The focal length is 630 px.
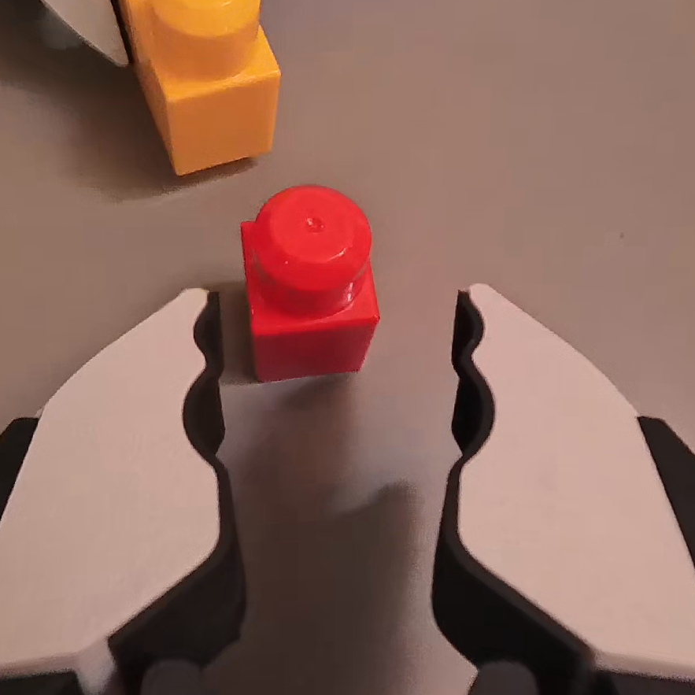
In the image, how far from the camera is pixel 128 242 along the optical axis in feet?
0.642

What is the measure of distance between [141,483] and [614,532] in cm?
5.8

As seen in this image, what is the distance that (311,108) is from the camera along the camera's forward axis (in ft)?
0.727

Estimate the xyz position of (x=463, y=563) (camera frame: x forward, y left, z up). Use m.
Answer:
(0.071, -0.013, -0.024)

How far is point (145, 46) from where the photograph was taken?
165mm

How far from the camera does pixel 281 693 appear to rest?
15.8cm

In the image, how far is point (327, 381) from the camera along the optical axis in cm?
18.7

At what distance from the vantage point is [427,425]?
0.186 metres

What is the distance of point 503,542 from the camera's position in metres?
0.074

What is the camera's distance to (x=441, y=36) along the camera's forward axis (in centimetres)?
24.0

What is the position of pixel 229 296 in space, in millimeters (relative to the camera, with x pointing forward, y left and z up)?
(193, 36, 15)

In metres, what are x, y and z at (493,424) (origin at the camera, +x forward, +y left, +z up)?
(0.091, -0.021, -0.011)

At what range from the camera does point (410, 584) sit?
0.557ft
